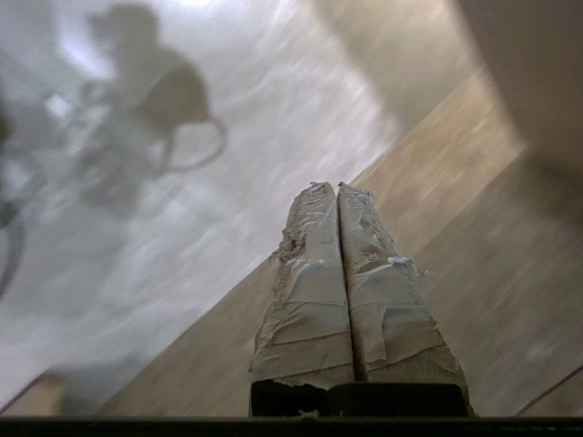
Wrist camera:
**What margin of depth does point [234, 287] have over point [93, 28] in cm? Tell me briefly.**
How much farther point [234, 287] is than point [93, 28] from the camera: 27.4 cm.

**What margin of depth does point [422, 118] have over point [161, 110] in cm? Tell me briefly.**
How much farther point [422, 118] is than point [161, 110] from the camera: 14.2 cm.

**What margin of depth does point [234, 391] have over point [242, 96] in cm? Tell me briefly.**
How much farther point [234, 391] is than point [242, 96] from the camera: 8.7 cm.

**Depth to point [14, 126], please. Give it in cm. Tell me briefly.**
Point [14, 126] lies at roughly 48.6 cm from the camera.

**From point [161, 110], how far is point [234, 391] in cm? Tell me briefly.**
A string stretched from point [161, 110] to point [234, 391] would measure 43.6 cm.

